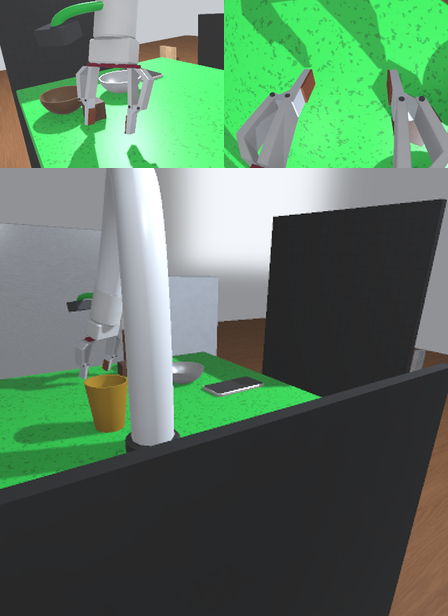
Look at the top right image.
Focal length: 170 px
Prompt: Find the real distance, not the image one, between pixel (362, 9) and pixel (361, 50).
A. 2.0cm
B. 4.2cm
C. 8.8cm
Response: B

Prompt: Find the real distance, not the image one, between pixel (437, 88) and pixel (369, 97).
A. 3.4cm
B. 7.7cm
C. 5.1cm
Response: B

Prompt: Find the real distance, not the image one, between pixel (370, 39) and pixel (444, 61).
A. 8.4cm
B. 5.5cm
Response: A

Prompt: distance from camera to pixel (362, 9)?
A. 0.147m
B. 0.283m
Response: A

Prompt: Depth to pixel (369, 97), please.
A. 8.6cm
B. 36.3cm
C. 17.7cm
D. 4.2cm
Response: C

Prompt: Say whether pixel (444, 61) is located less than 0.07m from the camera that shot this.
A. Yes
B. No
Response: B

